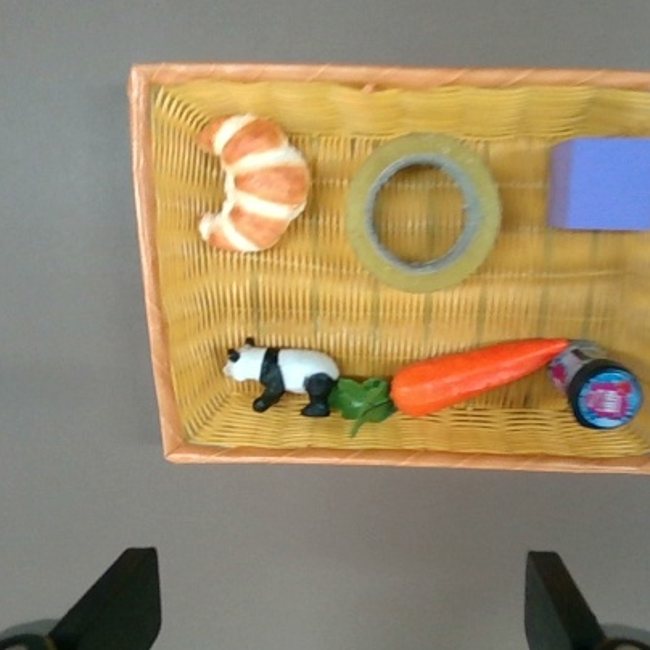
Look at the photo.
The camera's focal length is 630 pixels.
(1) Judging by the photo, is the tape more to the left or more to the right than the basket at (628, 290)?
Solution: Left
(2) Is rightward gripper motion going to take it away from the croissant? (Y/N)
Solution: Y
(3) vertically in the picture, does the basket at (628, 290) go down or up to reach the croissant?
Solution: Up
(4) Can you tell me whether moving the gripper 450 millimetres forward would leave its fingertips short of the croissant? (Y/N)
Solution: N
